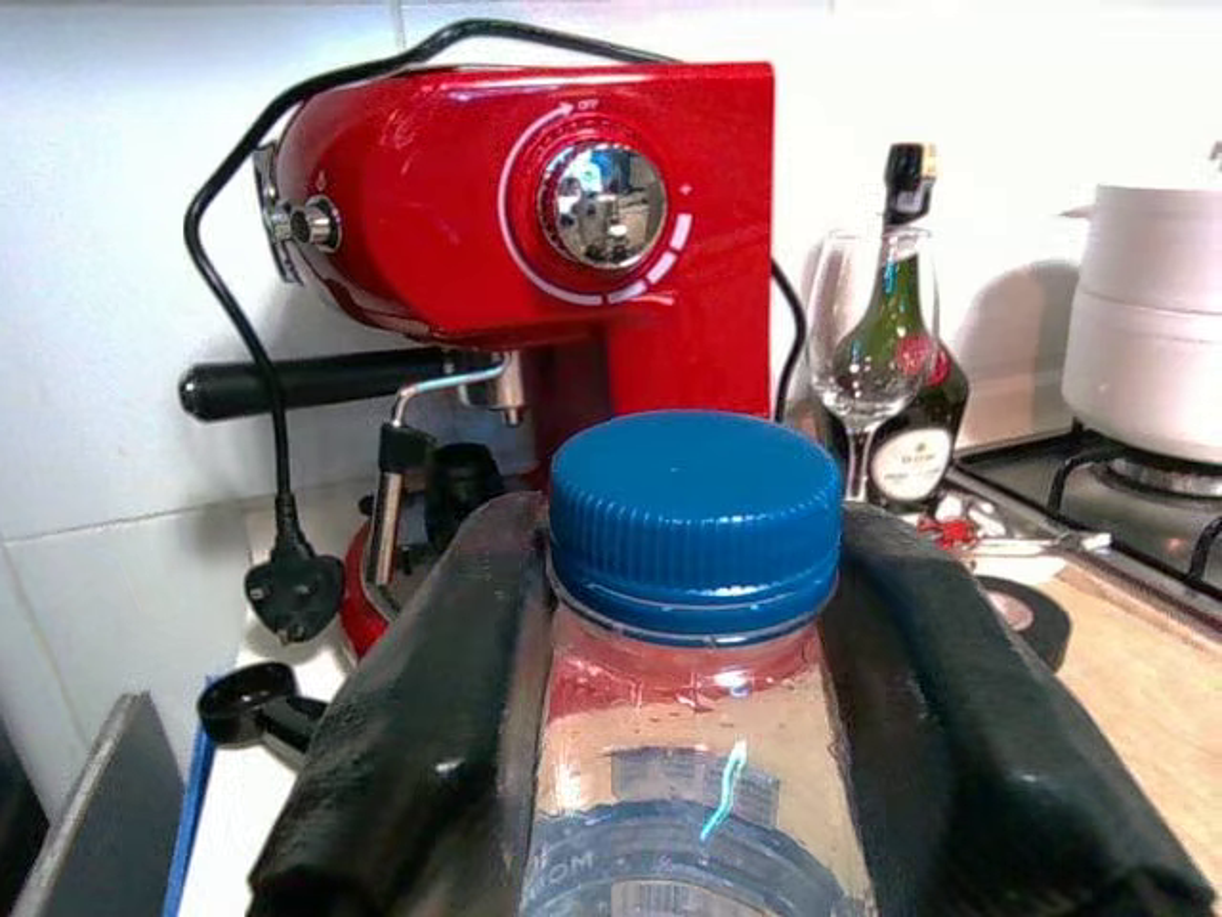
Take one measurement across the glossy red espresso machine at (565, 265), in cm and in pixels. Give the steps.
Actual size ≈ 21.6 cm
Endpoints: (281, 270), (768, 262)
Size in pixels = √((768 - 281)² + (270 - 262)²) = 487 px
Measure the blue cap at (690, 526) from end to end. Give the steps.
Actual size ≈ 2.9 cm
Endpoints: (550, 526), (839, 526)
Size in pixels = 839 - 550 = 289 px
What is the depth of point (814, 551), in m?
0.07
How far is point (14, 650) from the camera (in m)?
0.51
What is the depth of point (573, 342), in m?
0.36
